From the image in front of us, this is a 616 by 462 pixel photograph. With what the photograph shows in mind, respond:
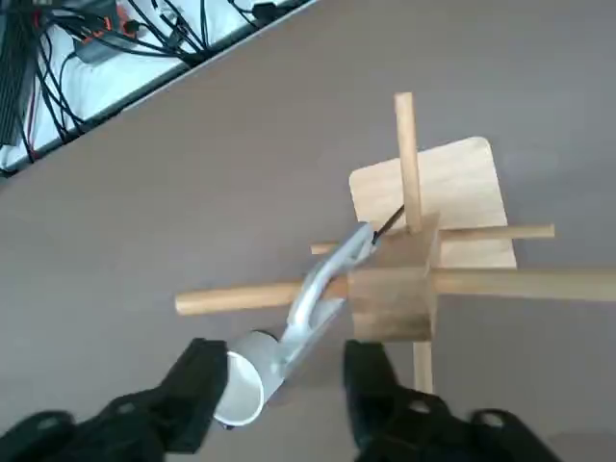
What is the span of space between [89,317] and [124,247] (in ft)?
0.503

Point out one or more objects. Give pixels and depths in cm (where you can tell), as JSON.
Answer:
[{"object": "black edged scissors", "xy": [389, 224]}, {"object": "wooden rack", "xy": [393, 289], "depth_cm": 11.6}]

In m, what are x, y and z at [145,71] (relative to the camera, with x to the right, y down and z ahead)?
(-0.251, -0.248, 0.561)

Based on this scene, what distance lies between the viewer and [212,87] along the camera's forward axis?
0.515m

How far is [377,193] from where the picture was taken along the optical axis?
44.2cm

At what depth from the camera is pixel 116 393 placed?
2.090 feet

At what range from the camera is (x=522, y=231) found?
0.252 m

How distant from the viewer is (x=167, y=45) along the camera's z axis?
1.756ft

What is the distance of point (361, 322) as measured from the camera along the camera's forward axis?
0.121 m

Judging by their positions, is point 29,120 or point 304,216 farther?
point 29,120

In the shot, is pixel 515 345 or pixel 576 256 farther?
pixel 515 345

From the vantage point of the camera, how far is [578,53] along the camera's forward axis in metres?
0.370

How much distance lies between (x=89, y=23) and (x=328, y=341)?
1.870 ft

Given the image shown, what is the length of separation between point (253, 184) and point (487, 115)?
0.974ft

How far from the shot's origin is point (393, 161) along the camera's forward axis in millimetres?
433

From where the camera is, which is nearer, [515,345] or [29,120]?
[515,345]

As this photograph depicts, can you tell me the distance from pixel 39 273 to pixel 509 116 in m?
0.783

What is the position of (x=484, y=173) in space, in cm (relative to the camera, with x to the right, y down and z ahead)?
(18.7, -6.6, 40.0)
